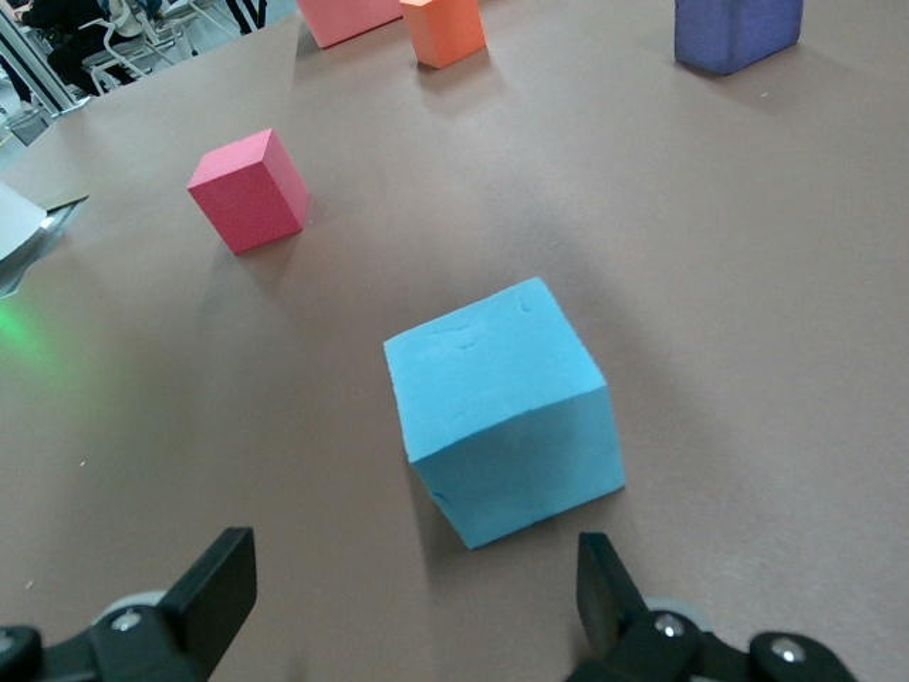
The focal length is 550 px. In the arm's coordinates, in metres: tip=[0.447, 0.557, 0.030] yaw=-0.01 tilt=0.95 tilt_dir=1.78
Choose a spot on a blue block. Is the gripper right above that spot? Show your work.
Blue block: at (725, 36)
Going straight down, the gripper lands at: (464, 596)
Gap right in the picture ≈ 0.203 m
Gap up in the picture ≈ 0.328 m
Picture right, in the arm's axes = (cos(yaw), sin(yaw)) = (cos(-0.01), sin(-0.01)) = (1.000, -0.010)
Picture up, in the arm's axes = (-sin(yaw), cos(yaw)) = (0.010, 1.000)
Move = gap right · picture right + gap up · picture up = 0.203 · (1.000, -0.010) + 0.328 · (0.010, 1.000) = (0.206, 0.326) m
Target = tip + move = (0.447, 0.557) + (0.206, 0.326) = (0.653, 0.883) m
Distance to move = √(0.206² + 0.326²) = 0.386 m
Lined up (within 0.02 m)? 0.386 ≥ 0.02, so no
